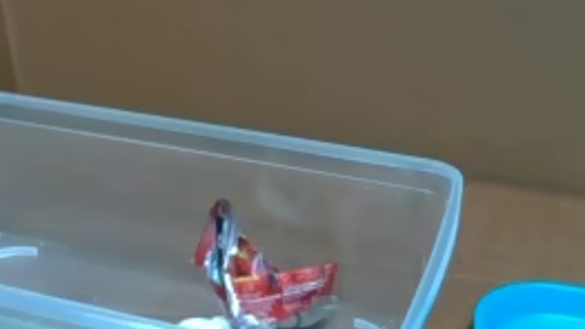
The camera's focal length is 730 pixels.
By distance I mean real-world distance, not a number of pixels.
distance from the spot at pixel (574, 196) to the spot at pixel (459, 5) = 18.0 centimetres
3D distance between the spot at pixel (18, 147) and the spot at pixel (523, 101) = 37.7 centimetres
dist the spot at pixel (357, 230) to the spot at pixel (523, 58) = 24.7 centimetres
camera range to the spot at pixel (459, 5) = 57.0 centimetres
